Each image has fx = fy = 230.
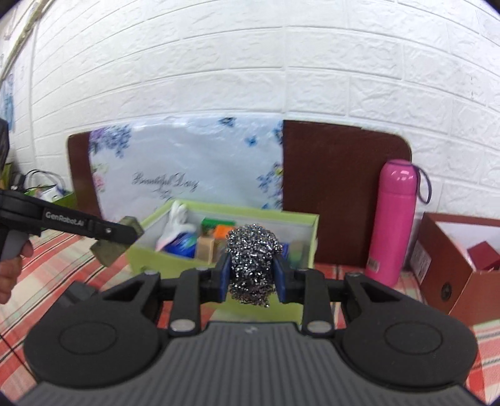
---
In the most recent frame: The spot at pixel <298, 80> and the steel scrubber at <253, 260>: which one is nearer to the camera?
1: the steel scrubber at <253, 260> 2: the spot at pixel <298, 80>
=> 1: the steel scrubber at <253, 260>
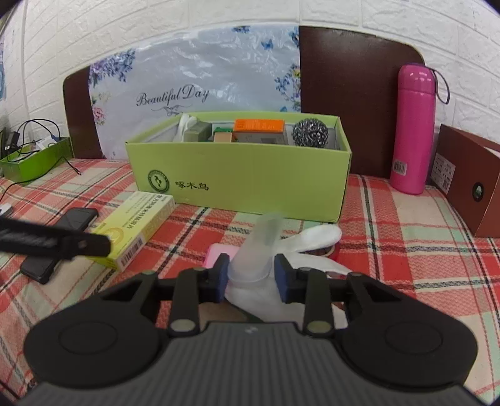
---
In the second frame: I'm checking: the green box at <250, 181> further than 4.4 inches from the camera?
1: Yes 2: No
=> 1: Yes
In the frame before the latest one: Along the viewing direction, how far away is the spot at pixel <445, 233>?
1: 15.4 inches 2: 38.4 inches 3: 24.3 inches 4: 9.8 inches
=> 4: 9.8 inches
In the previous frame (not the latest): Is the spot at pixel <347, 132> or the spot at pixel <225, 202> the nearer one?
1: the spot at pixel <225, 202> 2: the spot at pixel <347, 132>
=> 2: the spot at pixel <347, 132>
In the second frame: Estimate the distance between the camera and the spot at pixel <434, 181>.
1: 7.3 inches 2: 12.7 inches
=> 2: 12.7 inches
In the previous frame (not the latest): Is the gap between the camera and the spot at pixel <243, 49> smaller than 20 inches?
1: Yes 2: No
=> 1: Yes
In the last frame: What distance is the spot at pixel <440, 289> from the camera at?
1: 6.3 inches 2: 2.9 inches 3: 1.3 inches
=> 1: 6.3 inches
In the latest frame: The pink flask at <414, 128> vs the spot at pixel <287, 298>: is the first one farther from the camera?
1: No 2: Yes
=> 2: Yes
